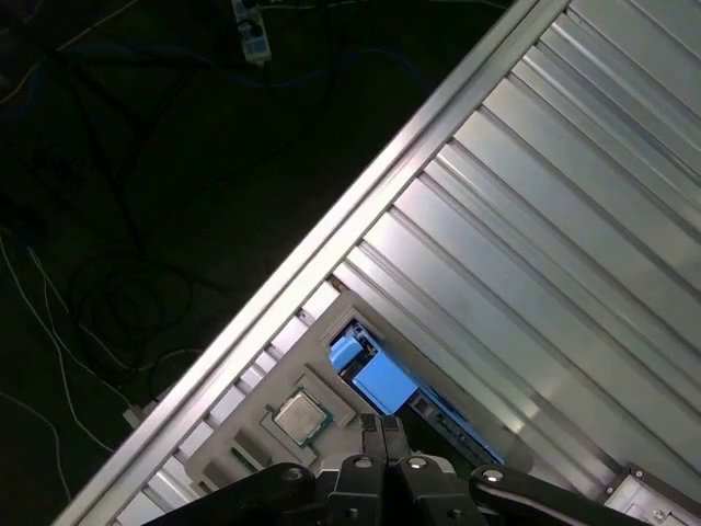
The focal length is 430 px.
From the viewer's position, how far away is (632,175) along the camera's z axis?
377 mm

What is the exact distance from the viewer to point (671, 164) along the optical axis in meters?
0.38

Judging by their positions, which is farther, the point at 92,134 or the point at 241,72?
the point at 241,72

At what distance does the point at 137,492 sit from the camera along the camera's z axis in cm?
36.6

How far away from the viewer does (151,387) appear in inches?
47.40

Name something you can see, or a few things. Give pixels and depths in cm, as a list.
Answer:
- processor chip (298, 416): 34.9 cm
- disk (381, 382): 21.3 cm
- grey tray (246, 438): 35.4 cm
- floor (131, 219): 120.5 cm

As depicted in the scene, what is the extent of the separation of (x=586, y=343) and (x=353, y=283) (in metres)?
0.21

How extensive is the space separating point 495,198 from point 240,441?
0.964ft

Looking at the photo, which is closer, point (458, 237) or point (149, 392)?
point (458, 237)

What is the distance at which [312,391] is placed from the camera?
13.88 inches

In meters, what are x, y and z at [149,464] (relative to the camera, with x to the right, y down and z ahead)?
(-0.172, 0.167, 0.368)

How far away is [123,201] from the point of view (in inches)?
46.54

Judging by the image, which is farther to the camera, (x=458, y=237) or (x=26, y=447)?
(x=26, y=447)

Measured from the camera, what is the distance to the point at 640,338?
0.37 meters

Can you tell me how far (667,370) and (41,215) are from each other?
4.750 ft

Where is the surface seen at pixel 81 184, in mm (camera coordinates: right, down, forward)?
(-760, -238, 1212)

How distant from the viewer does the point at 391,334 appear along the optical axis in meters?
0.37

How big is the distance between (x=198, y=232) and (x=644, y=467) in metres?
1.11
